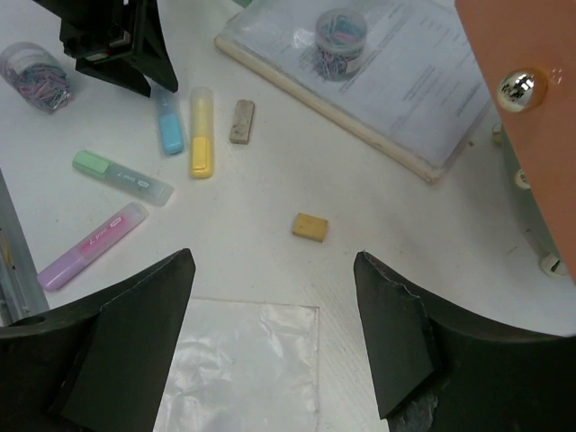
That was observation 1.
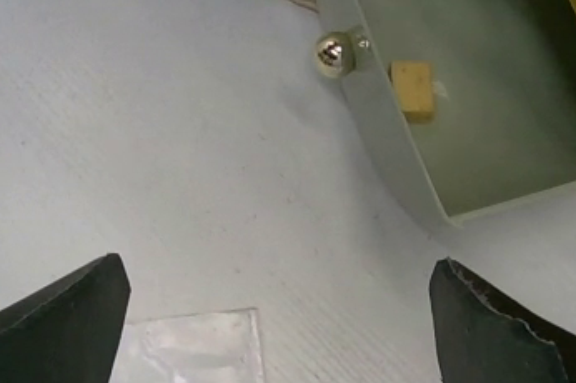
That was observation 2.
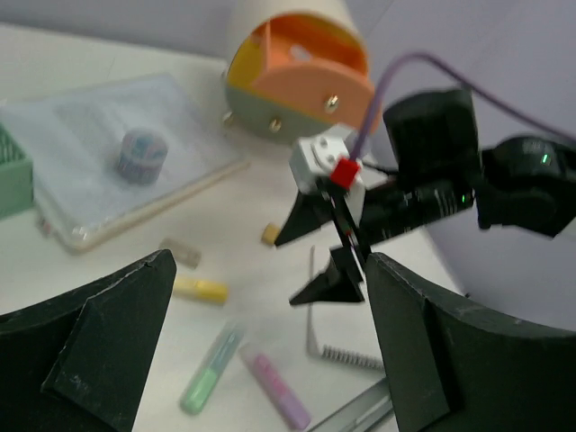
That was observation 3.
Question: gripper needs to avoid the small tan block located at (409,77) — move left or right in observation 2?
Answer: left

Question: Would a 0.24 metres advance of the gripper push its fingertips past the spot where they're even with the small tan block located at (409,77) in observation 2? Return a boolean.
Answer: True

